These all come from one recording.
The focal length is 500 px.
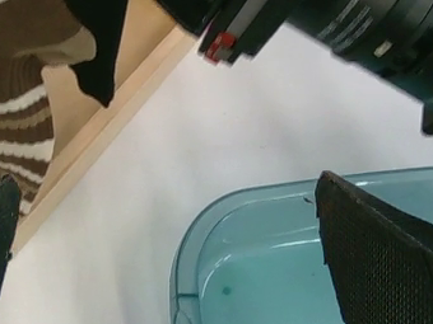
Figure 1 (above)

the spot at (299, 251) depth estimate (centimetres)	48.7
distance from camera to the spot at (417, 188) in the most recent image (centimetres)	47.4
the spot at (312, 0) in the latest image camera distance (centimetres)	19.4
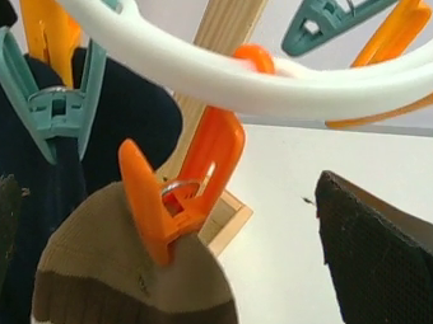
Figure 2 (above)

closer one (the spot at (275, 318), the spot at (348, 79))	spot at (348, 79)
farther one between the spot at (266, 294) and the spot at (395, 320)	spot at (266, 294)
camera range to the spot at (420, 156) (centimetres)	87.9
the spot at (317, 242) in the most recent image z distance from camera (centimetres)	69.6
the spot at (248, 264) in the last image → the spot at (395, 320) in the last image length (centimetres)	54.5
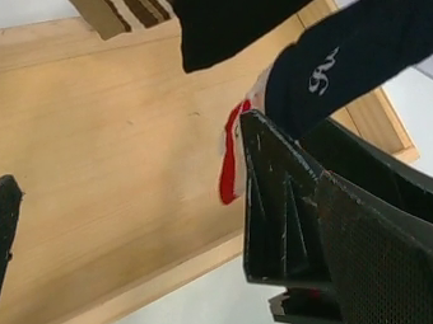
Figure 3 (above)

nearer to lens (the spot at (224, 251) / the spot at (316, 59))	spot at (316, 59)
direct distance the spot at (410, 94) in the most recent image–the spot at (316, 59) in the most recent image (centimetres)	52.4
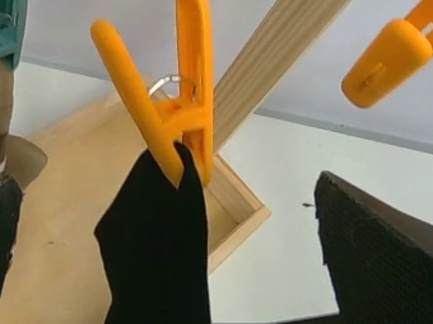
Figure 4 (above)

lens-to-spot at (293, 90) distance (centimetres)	75.4
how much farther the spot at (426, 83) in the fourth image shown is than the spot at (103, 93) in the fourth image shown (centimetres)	10.8
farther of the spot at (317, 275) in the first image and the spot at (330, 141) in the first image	spot at (330, 141) in the first image
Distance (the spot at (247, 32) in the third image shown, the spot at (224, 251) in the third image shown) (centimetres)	18.9
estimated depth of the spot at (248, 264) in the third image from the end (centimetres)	63.9
